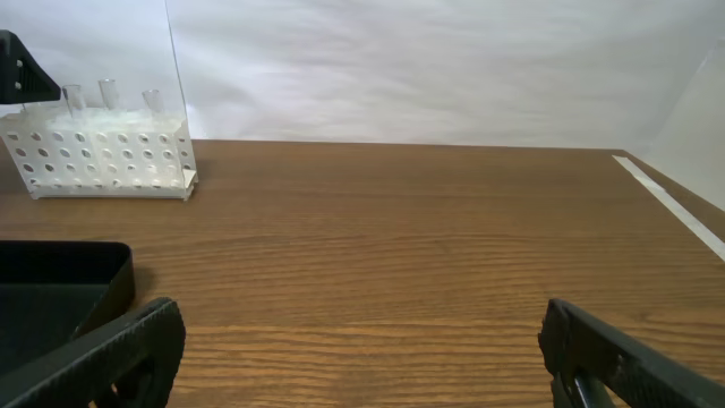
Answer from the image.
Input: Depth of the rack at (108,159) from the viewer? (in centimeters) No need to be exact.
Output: 42
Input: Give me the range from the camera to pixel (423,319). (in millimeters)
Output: 318
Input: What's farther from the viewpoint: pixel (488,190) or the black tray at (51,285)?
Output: pixel (488,190)
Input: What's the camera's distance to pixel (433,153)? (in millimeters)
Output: 610
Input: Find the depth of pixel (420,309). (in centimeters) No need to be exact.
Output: 33
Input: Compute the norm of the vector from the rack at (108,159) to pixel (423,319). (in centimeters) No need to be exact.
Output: 39
